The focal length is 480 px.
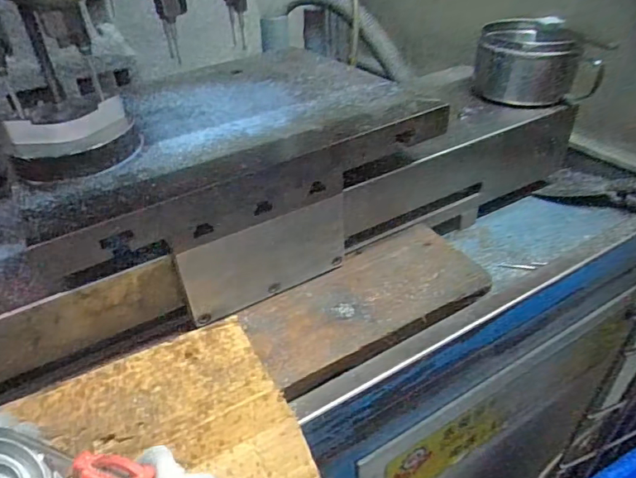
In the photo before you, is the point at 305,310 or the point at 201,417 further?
the point at 305,310

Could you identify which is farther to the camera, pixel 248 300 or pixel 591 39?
pixel 591 39

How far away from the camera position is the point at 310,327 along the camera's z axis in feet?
1.577

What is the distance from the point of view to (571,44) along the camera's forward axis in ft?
2.056

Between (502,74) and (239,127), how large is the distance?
39.3cm

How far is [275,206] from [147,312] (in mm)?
163

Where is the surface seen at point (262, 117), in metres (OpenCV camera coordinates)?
(-0.059, -0.129, 0.508)

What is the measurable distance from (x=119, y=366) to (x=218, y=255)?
13.7 centimetres

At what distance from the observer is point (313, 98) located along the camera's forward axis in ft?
1.796

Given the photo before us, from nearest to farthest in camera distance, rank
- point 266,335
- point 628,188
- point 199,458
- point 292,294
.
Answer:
point 199,458, point 266,335, point 292,294, point 628,188

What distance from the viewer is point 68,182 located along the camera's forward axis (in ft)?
1.345

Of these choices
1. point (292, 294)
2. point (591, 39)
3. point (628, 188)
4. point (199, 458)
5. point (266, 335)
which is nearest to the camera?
point (199, 458)

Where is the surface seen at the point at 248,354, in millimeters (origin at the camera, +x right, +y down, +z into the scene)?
(-66, 109, 448)

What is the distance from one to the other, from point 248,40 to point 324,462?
947 mm

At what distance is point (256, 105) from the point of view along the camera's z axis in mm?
538

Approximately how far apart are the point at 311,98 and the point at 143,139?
192mm

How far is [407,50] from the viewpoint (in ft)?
3.410

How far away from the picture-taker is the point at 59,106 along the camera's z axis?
1.466ft

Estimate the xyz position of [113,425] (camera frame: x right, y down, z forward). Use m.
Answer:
(-0.172, 0.157, 0.394)

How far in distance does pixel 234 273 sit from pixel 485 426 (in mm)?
397

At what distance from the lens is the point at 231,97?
561mm

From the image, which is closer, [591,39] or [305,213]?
[305,213]

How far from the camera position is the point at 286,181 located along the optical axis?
0.445m
